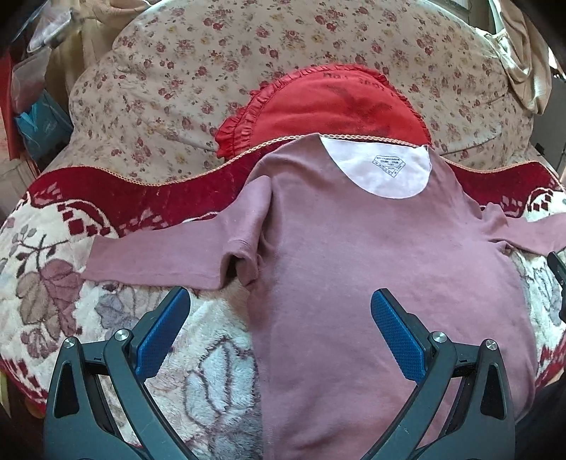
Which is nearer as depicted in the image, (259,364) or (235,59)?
(259,364)

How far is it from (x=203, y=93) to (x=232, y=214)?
324mm

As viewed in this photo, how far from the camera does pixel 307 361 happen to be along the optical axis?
150 mm

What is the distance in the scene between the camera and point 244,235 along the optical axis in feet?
0.572

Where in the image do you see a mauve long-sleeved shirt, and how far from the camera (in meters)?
(353, 255), 0.227 meters

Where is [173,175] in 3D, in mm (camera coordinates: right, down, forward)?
(-236, -124, 433)

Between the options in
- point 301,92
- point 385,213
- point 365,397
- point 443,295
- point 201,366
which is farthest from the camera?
point 301,92

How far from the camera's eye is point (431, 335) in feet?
0.209

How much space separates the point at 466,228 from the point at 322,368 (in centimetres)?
30.9

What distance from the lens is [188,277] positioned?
0.719 feet

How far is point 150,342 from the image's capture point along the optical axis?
0.065 m

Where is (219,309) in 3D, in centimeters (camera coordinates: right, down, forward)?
(-6.0, 7.6, 20.0)

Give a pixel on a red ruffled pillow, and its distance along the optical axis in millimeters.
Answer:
(318, 106), 293 millimeters

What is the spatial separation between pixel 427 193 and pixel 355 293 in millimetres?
196

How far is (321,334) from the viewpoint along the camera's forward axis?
0.167 metres

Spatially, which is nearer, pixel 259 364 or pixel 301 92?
pixel 259 364

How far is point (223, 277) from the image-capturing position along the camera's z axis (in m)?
0.195

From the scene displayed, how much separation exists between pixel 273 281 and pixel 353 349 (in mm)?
96

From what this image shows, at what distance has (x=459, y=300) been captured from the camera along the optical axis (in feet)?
0.576

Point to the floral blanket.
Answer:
(52,289)
